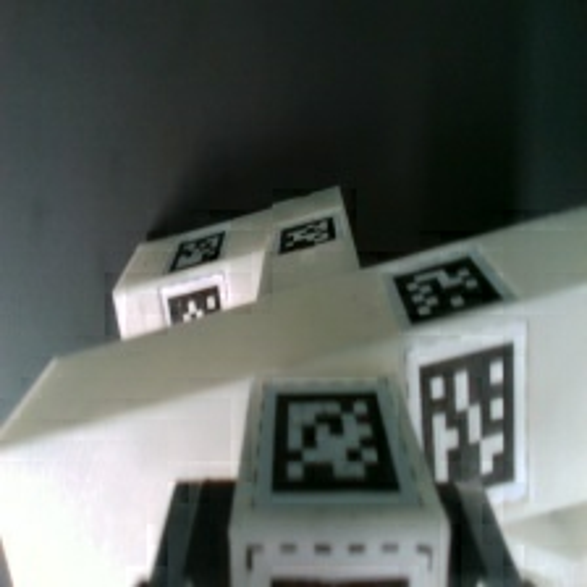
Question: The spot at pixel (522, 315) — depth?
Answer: I'd estimate 88 mm.

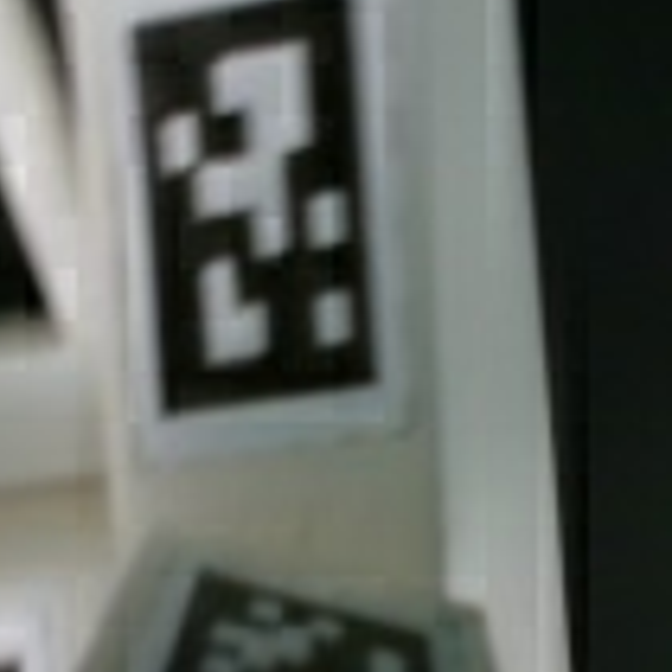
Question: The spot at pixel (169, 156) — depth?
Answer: I'd estimate 88 mm.

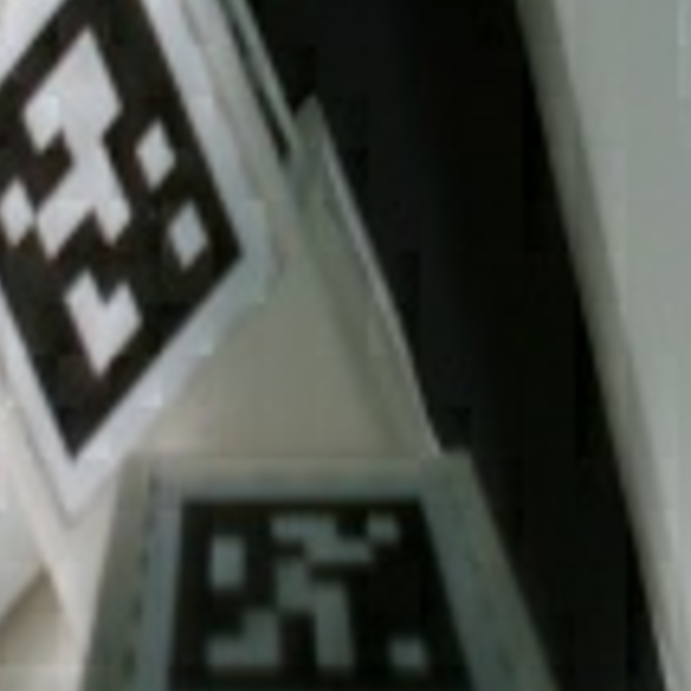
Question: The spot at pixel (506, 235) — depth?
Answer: I'd estimate 191 mm.

